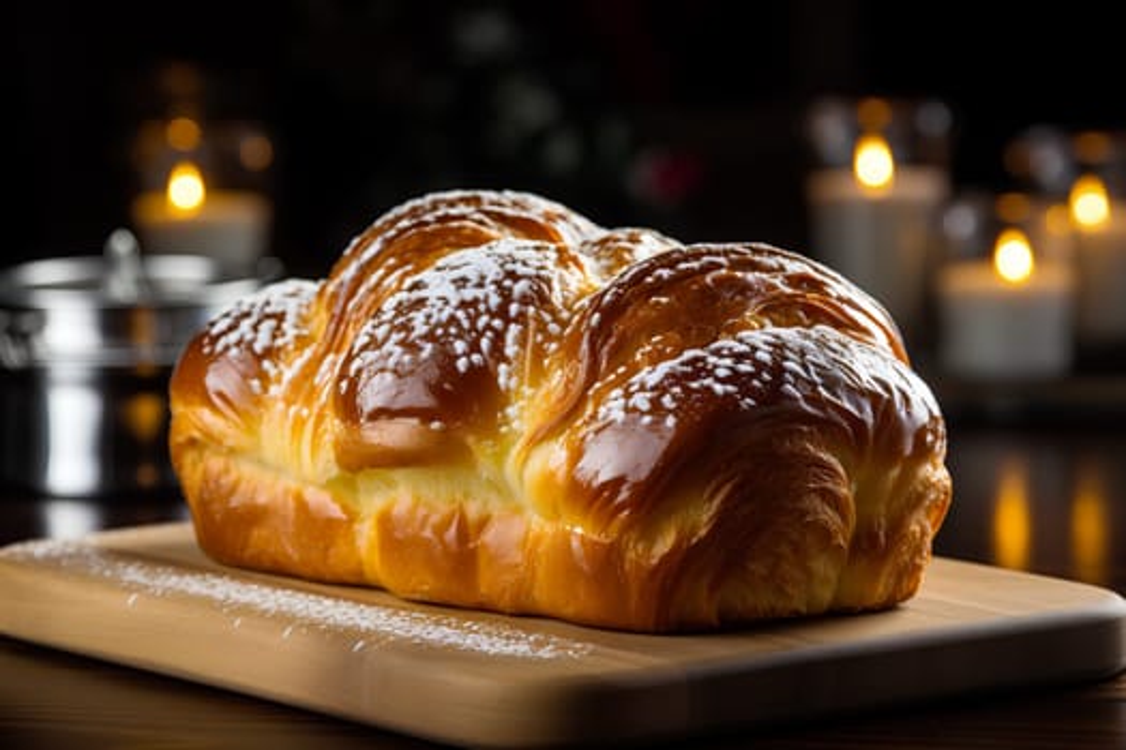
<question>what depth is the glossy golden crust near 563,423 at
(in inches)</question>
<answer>40.1 inches</answer>
